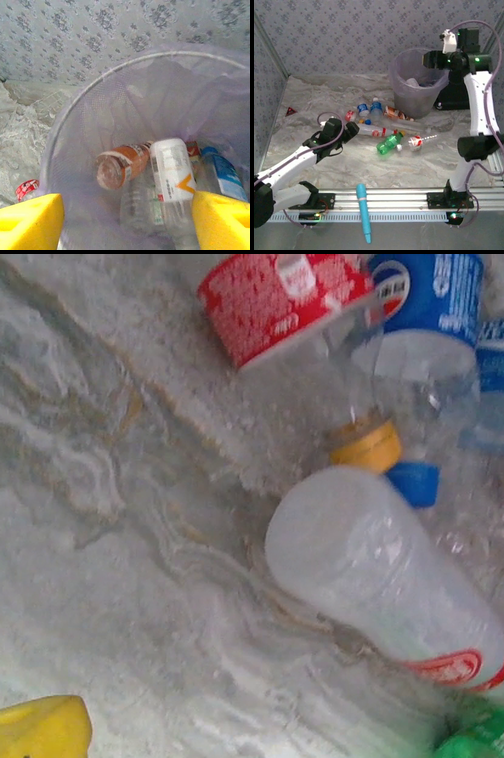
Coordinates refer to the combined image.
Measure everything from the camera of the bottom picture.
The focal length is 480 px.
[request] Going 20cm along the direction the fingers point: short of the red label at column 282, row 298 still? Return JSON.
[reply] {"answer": false}
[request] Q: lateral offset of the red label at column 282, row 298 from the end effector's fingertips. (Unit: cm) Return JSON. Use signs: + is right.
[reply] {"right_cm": -1}
